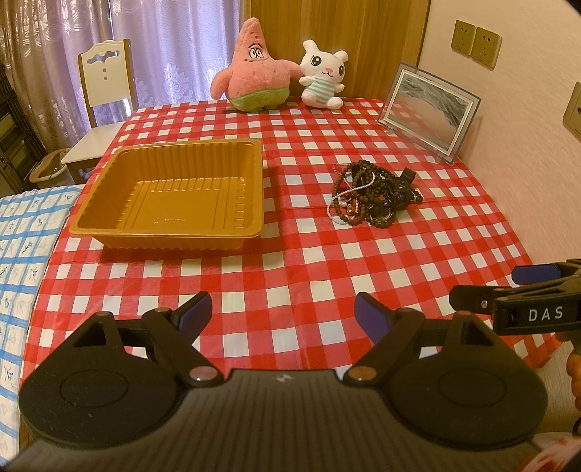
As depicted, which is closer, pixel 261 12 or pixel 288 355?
pixel 288 355

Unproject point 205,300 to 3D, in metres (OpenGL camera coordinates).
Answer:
(-0.038, -0.034, -0.127)

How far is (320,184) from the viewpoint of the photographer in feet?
1.531

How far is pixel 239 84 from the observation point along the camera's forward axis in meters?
0.570

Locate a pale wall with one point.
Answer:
[527, 152]

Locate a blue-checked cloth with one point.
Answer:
(21, 246)

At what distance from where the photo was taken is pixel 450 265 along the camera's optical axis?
0.355 metres

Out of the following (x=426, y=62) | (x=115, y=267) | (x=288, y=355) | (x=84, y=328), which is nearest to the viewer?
(x=84, y=328)

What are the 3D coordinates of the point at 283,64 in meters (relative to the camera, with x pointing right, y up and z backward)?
(-0.001, 0.417, -0.596)

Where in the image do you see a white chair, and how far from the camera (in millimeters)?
[103,94], 1204 millimeters

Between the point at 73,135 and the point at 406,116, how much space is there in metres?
2.038

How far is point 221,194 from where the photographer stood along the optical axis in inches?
17.24

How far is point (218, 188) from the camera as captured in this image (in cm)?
44.9

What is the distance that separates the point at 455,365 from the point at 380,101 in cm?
85.5

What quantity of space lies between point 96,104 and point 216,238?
1635mm

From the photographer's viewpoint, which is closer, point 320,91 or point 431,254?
point 431,254

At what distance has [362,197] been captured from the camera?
1.398 feet

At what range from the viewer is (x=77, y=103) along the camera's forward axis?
4.080 feet

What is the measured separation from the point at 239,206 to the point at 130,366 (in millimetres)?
376

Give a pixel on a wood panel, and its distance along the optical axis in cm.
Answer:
(337, 39), 60.5 cm

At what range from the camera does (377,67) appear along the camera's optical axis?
0.674 metres
